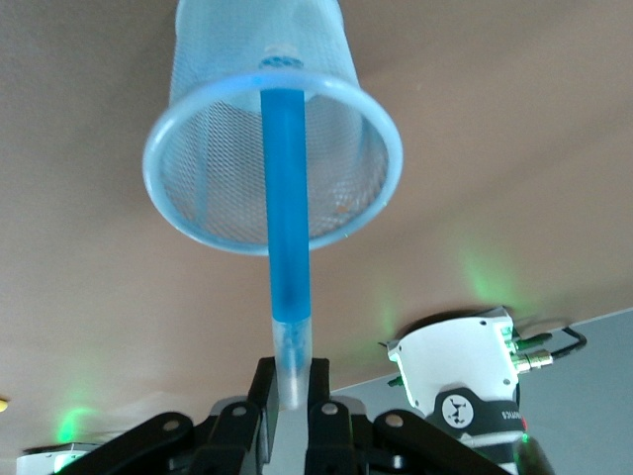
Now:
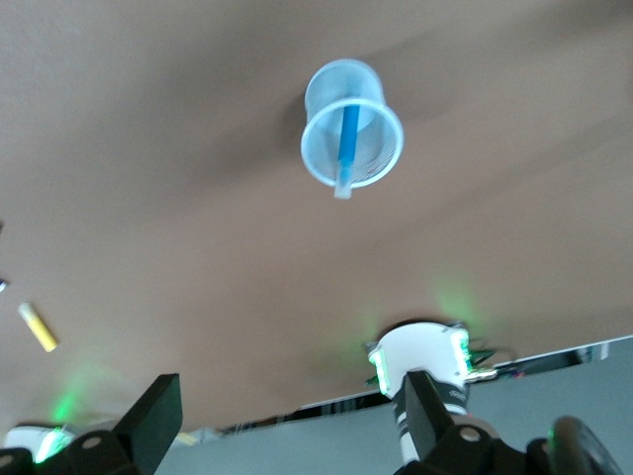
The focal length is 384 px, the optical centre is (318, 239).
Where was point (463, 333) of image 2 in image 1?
[506, 322]
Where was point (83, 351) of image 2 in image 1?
[47, 398]
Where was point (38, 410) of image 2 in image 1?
[37, 438]
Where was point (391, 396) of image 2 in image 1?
[423, 411]
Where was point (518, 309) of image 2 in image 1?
[583, 281]
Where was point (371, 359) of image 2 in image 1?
[392, 358]
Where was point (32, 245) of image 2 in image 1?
out of view
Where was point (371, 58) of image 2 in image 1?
out of view
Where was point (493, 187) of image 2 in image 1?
[566, 145]
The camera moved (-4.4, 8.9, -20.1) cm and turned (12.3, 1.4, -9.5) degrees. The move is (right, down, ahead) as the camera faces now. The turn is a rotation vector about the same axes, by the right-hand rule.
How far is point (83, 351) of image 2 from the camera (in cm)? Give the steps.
In image 1: (47, 398)
Lens distortion: small
Corrected for the turn = (47, 398) rotated by (-12.3, -1.4, 9.5) degrees = (-32, 453)
Parallax in x = -32 - 83 = -115 px
Pixels from centre = -32 - 318 = -350 px
Depth = (focal length × move right - pixels from centre × move ahead) / parallax = (384 × (-4.4) - (-350) × (-20.1)) / (-115) = (-1689.6 - 7035) / (-115) = -8724.6 / (-115) = 75.9 cm
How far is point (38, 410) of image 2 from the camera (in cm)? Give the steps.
In image 1: (37, 438)
Lens distortion: small
Corrected for the turn = (37, 438) rotated by (-12.3, -1.4, 9.5) degrees = (-60, 501)
Parallax in x = -60 - 38 = -98 px
Pixels from centre = -60 - 318 = -378 px
Depth = (focal length × move right - pixels from centre × move ahead) / parallax = (384 × (-4.4) - (-378) × (-20.1)) / (-98) = (-1689.6 - 7597.8) / (-98) = -9287.4 / (-98) = 94.8 cm
